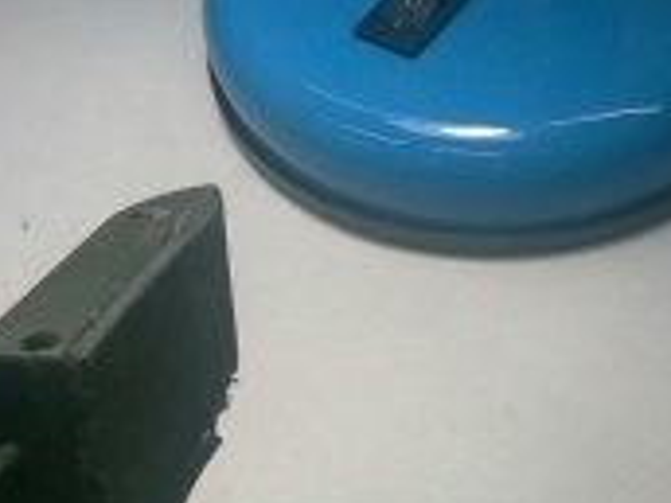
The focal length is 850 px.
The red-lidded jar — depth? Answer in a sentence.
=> I can't find the red-lidded jar in this picture.
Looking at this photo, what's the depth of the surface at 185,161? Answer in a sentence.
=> The depth is 0.20 m.
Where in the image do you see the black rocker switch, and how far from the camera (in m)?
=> 411,13, 0.17 m
